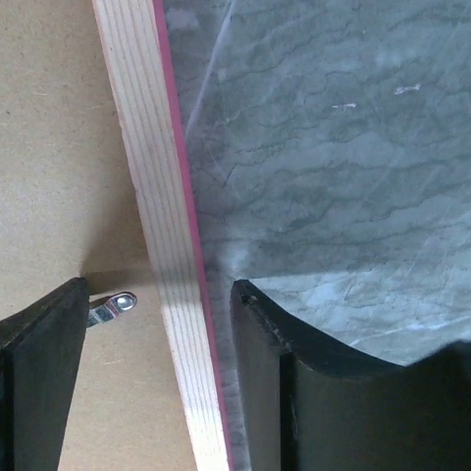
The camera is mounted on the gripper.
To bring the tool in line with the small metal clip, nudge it left.
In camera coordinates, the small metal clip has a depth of 0.157 m.
